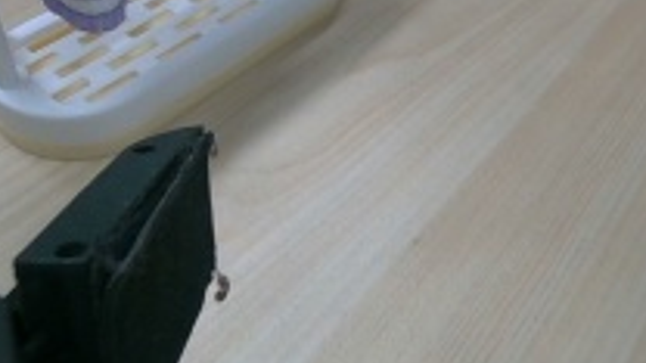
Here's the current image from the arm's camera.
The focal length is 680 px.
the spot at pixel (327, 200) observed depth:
25 cm.
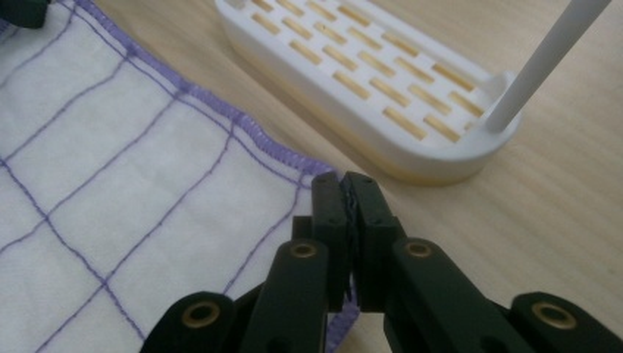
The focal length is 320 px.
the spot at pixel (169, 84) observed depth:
18 cm.
